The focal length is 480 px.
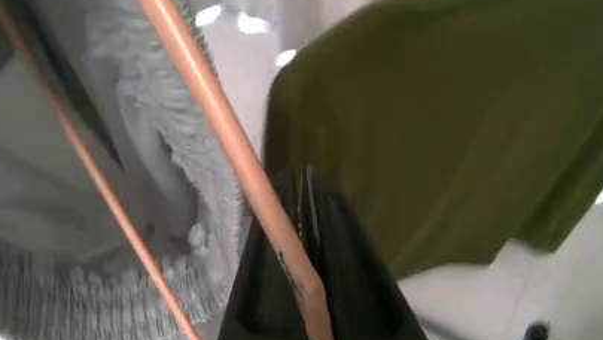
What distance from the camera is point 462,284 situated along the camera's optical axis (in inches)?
47.80

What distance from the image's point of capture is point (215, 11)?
170.7cm

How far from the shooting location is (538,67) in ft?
1.500

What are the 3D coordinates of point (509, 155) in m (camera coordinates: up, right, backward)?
(0.015, 0.231, -0.562)

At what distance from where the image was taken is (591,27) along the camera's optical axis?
440 mm

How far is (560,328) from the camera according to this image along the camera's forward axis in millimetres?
1146

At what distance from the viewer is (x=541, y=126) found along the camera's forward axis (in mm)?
535

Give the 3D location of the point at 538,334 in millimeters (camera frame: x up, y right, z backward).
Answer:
(-374, 534, -1120)

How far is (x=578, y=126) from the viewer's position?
0.558 m

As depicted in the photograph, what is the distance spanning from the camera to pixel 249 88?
154.5 cm

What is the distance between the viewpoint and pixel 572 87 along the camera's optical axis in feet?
1.629
